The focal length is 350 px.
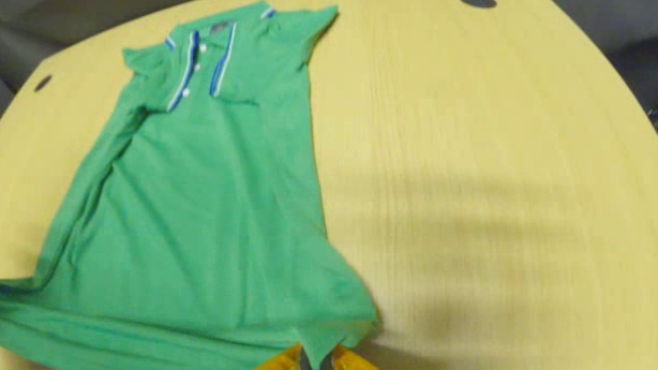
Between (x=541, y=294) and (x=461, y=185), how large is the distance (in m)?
0.114

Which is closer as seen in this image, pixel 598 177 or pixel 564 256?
pixel 564 256

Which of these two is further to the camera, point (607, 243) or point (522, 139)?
point (522, 139)

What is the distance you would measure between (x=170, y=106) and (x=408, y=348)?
1.162ft

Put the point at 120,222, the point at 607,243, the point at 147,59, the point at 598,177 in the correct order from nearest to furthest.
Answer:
the point at 607,243
the point at 598,177
the point at 120,222
the point at 147,59

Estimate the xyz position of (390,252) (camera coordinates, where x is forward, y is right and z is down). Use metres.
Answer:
(0.236, 0.044, 0.054)

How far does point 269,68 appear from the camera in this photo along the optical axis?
35.9 cm

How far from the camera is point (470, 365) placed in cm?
18.3

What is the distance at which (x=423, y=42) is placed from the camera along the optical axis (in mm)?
363

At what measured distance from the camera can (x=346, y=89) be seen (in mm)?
333

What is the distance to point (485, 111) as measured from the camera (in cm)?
29.2

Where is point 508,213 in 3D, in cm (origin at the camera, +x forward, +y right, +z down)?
(23.6, 13.6, 2.3)

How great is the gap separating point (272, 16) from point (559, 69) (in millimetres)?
390

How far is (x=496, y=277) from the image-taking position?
0.213 metres

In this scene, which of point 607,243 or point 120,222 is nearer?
point 607,243

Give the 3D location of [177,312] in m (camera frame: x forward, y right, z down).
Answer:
(0.228, -0.116, 0.109)

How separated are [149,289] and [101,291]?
5.8 cm

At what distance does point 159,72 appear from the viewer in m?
0.394

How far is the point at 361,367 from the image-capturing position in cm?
11.4

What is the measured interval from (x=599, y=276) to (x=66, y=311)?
456 millimetres

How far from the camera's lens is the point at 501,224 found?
0.233m

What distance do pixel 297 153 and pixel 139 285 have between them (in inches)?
7.28

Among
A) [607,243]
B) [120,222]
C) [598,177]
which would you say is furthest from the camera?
[120,222]
